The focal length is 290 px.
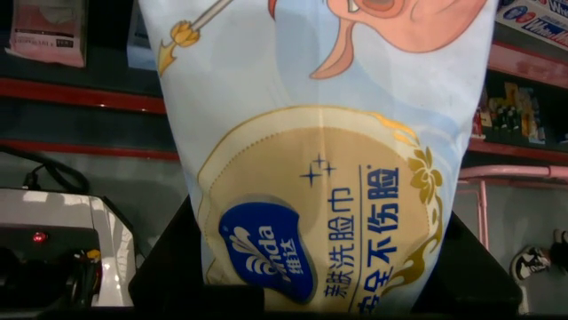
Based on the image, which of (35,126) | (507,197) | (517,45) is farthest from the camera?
(507,197)

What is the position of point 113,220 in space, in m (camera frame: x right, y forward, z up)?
(-0.512, 0.903, -0.183)

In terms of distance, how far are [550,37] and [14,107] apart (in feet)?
4.000

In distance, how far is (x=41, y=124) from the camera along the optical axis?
874mm

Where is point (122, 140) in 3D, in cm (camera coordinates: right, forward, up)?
(-50.5, 94.5, 6.9)

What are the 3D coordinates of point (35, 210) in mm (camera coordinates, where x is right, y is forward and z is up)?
(-688, 829, -137)

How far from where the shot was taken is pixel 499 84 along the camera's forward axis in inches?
38.36

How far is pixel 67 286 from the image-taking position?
2.920 feet

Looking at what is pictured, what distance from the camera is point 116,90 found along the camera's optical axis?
62.3 cm

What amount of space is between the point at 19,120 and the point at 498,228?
6.083 ft

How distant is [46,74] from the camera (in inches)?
23.00

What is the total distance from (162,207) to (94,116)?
1.265 feet

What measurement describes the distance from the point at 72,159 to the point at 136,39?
63.6 centimetres

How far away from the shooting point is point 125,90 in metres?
0.628

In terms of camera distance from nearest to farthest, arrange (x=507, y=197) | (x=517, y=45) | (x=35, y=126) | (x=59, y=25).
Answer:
(x=517, y=45) < (x=59, y=25) < (x=35, y=126) < (x=507, y=197)

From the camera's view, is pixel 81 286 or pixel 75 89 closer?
pixel 75 89

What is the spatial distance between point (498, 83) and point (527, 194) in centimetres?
74.3

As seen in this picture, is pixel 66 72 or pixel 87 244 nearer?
pixel 66 72

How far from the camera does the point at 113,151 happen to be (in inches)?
38.16

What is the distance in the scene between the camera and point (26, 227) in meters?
0.838

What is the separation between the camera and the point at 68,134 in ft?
2.959

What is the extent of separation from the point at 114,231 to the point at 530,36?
42.79 inches
